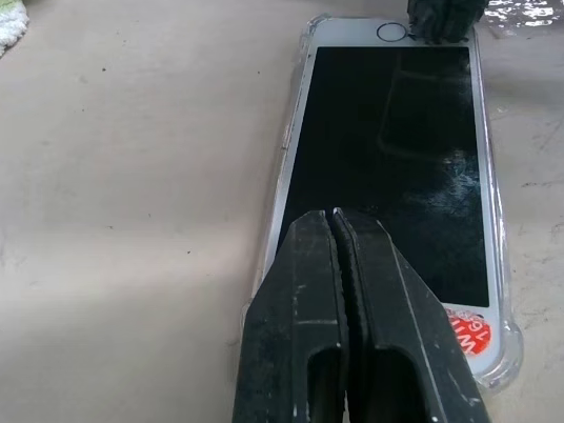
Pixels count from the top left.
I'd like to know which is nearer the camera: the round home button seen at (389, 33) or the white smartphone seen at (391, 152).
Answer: white smartphone
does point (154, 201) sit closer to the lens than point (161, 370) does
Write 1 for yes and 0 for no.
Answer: 0
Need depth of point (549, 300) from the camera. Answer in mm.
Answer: 100
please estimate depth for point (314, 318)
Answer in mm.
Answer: 61
